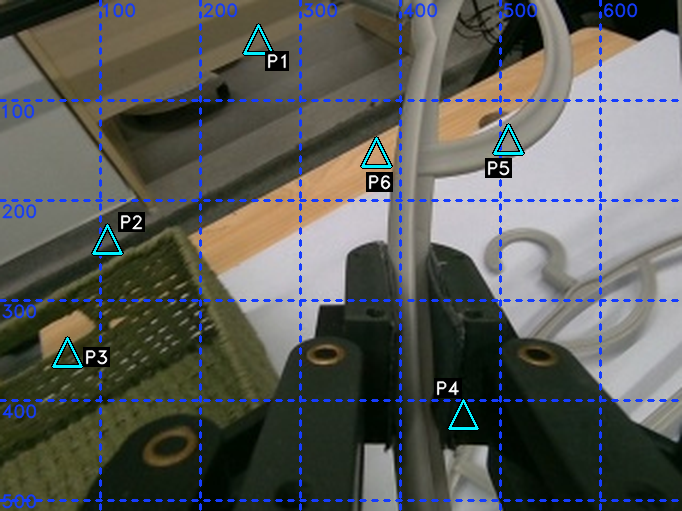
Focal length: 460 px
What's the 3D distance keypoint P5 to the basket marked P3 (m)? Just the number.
0.347

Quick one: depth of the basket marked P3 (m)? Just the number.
0.342

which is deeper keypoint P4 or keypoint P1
keypoint P1

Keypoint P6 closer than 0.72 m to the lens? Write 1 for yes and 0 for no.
1

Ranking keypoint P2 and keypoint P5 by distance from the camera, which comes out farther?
keypoint P2

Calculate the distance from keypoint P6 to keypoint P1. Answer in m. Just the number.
1.034

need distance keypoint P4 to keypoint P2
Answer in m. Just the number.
1.580

